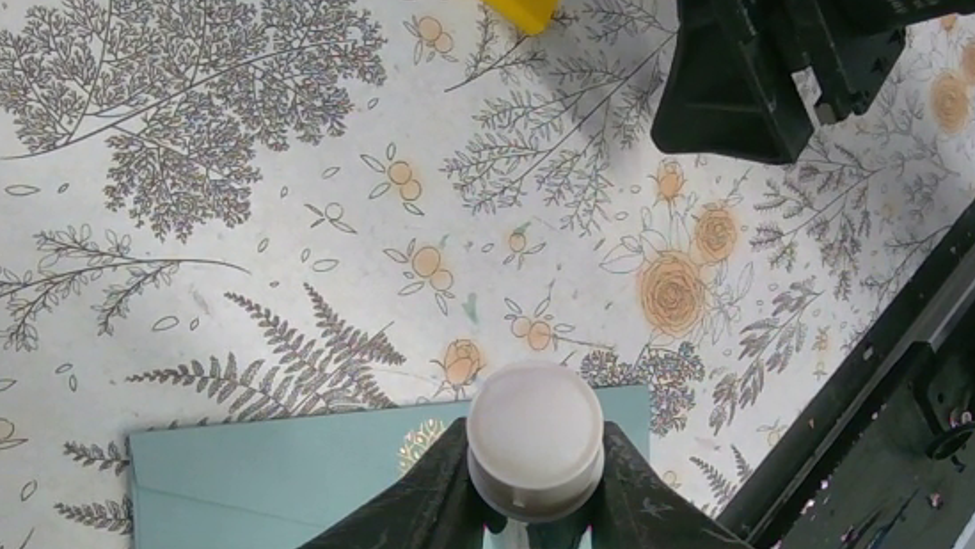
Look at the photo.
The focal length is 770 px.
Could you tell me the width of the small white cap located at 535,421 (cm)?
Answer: My estimate is 1.9 cm.
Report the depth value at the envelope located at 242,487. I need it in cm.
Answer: I'd estimate 27.5 cm.
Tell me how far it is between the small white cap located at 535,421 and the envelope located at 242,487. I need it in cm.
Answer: Estimated: 20.2 cm.
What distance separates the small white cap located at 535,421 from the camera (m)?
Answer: Depth: 0.110 m.
